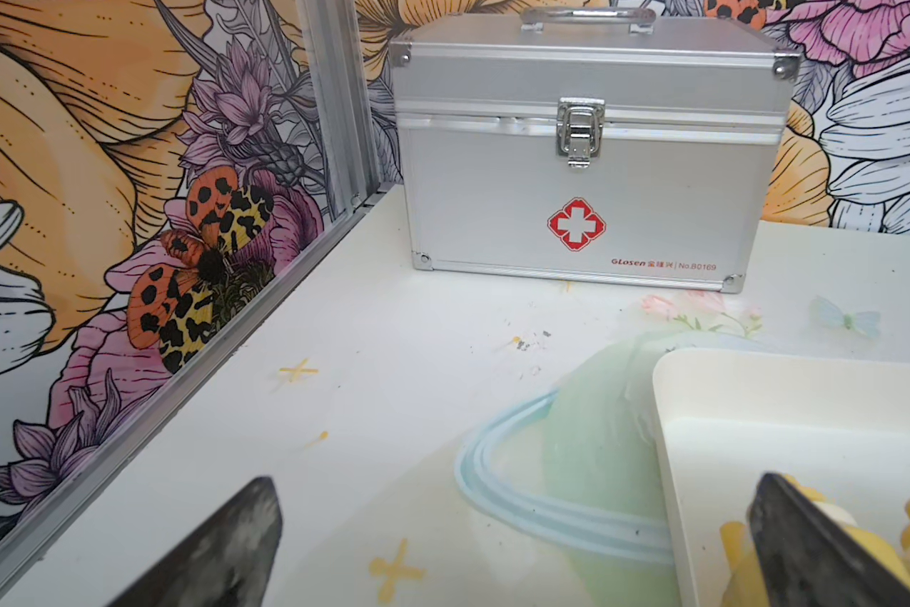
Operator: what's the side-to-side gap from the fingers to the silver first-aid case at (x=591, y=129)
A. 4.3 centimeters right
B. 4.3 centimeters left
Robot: A
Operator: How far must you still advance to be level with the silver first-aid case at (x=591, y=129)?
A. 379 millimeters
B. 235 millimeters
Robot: B
